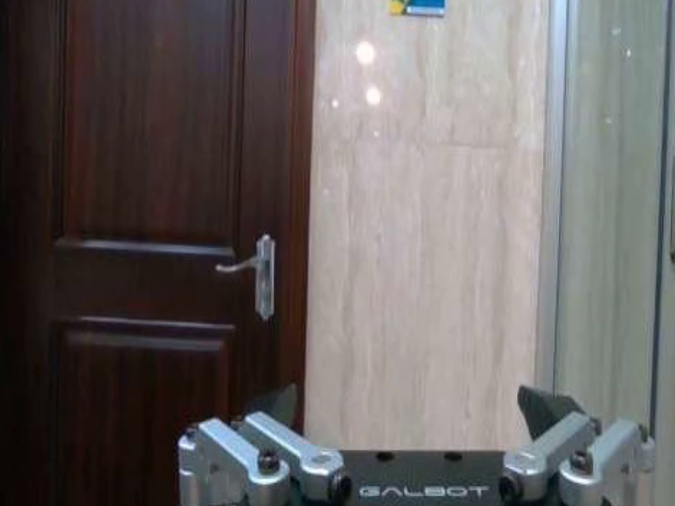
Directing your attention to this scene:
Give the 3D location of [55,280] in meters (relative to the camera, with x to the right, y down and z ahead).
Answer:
(-0.665, 0.048, 1.171)

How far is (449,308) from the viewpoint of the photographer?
3.213 feet

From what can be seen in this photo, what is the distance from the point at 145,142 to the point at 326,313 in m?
0.535

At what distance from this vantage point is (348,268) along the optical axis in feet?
3.277

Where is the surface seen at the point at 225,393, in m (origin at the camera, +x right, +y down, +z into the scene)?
(-0.261, 0.248, 1.138)

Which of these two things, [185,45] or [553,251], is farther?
[185,45]

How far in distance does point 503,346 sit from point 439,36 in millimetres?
515

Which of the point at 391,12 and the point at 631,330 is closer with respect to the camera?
the point at 631,330

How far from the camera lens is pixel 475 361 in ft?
3.202

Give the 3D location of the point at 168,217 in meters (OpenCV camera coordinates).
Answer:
(-0.395, -0.065, 1.141)

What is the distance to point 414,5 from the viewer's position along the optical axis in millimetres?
974

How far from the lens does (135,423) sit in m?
1.166

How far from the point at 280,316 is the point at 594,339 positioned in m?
0.649

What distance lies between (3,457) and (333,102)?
3.315 feet

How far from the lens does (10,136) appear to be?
1.169 metres

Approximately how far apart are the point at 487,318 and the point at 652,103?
1.502 ft

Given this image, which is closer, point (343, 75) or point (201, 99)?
point (343, 75)

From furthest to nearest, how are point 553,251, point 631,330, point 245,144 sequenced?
point 245,144 > point 553,251 > point 631,330

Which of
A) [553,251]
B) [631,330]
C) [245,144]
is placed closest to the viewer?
[631,330]

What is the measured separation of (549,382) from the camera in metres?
0.939

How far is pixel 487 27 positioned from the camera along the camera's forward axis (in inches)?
37.67

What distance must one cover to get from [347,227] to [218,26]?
1.580 ft

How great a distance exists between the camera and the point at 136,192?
3.766 feet
